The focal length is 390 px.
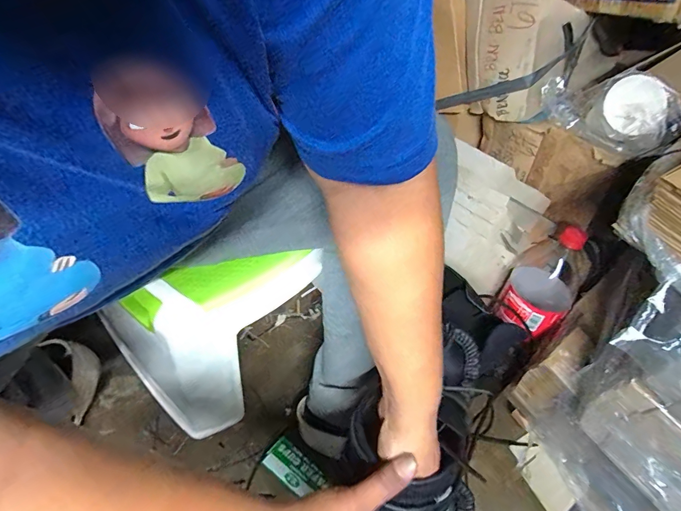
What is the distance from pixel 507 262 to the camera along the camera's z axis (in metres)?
0.596

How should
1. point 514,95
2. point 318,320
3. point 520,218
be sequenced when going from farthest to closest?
point 318,320
point 520,218
point 514,95

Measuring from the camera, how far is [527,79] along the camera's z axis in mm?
513

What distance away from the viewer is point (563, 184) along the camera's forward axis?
0.523 metres

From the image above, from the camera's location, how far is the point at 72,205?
173mm

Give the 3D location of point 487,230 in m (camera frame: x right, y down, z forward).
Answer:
(0.241, -0.042, 0.606)

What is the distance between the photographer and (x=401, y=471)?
323mm

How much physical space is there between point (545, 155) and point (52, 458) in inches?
23.43

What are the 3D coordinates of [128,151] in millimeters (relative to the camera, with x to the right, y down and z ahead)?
(-92, -46, 180)

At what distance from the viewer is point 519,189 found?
571 millimetres

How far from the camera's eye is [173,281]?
42.3 centimetres

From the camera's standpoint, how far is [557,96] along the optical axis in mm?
511

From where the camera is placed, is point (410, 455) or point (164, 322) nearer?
point (410, 455)

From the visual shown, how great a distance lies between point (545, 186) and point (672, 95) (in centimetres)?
18.1

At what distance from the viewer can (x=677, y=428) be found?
0.325 meters

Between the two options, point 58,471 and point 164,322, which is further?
point 164,322

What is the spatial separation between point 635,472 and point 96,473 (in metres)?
0.467

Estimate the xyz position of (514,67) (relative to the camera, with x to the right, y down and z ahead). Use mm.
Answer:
(240, -258, 503)

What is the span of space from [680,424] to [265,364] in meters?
0.539

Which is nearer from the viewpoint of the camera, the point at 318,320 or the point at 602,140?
the point at 602,140

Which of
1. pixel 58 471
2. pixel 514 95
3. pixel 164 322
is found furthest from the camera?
pixel 514 95

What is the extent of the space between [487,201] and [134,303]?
19.59 inches

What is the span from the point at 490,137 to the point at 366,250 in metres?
0.426
